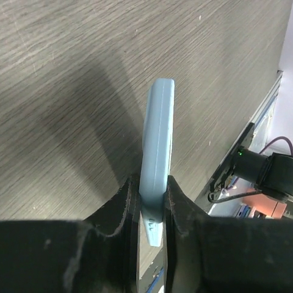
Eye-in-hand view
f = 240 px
The gap between the jaw tips and the phone near (158, 146) is about 4 cm.
